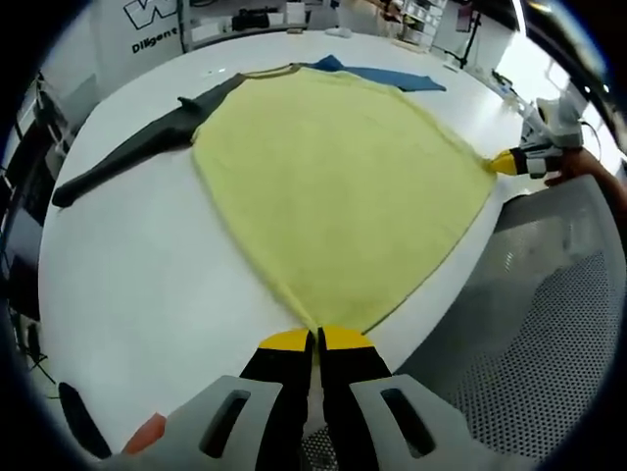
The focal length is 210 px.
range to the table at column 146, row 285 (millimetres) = 120
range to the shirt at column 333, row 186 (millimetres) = 174
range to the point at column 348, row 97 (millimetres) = 258
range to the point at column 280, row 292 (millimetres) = 132
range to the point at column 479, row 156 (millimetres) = 239
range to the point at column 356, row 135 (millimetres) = 213
